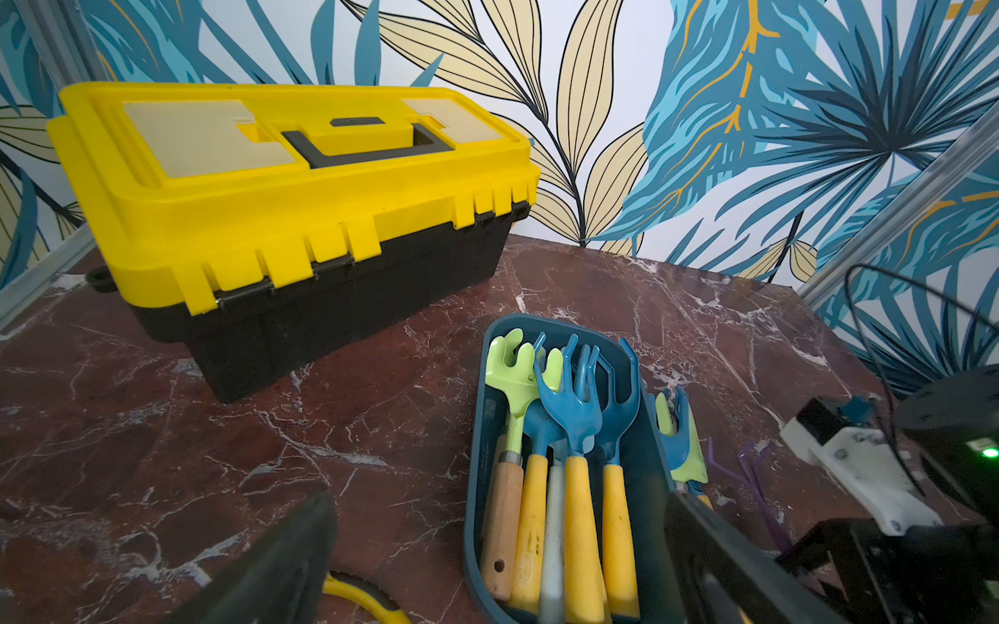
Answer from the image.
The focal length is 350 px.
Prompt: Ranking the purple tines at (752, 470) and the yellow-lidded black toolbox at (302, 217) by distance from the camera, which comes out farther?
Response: The purple tines is further.

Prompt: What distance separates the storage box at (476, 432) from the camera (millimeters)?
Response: Somewhere near 264 mm.

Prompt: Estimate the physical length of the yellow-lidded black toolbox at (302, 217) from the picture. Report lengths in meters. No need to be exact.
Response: 0.34 m or so.

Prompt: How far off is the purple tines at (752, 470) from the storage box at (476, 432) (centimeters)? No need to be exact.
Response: Best guess: 34 cm.

